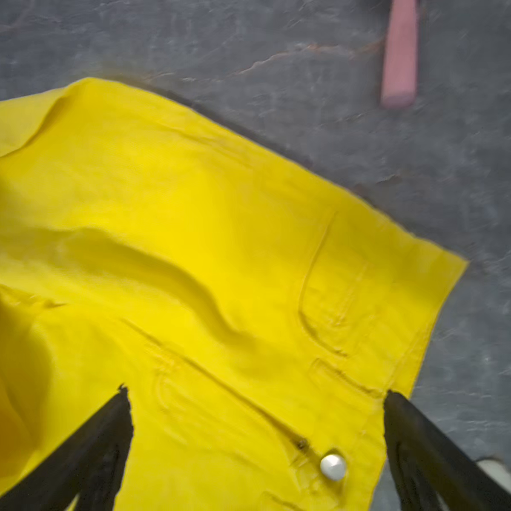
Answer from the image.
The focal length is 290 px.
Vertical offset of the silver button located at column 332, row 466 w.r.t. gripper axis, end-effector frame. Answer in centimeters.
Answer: Target offset 14.1 cm down.
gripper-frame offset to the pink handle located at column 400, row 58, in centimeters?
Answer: I'd say 11.9 cm to the right, 11.0 cm up and 20.6 cm forward.
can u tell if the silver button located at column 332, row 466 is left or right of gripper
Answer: Looks like right.
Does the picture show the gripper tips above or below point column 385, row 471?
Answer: The gripper tips appear above point column 385, row 471 in the picture.
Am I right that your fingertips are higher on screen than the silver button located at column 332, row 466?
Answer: Yes.
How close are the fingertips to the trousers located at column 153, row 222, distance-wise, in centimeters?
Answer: About 19.9 cm straight-line.
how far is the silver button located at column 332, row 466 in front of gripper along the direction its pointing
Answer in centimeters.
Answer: It's 5.6 cm.
